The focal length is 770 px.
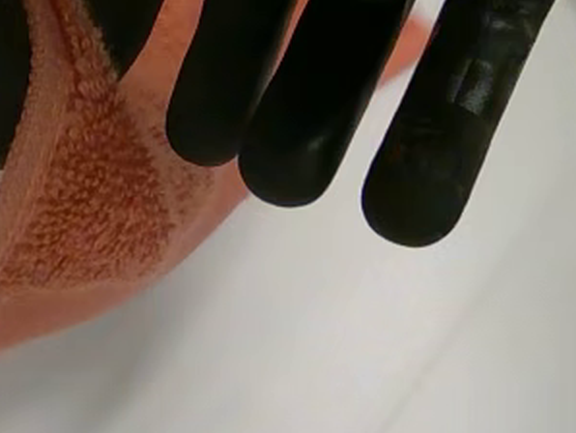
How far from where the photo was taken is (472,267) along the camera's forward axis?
422 mm

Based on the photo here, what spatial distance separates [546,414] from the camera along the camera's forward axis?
1.367 feet

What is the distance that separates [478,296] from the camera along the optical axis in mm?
415

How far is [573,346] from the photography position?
1.518 ft

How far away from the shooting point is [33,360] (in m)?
0.240

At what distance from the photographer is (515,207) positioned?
0.481 m

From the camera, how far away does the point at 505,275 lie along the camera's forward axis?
17.41 inches

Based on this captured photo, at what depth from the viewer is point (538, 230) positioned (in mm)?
489

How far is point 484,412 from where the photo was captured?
381 millimetres
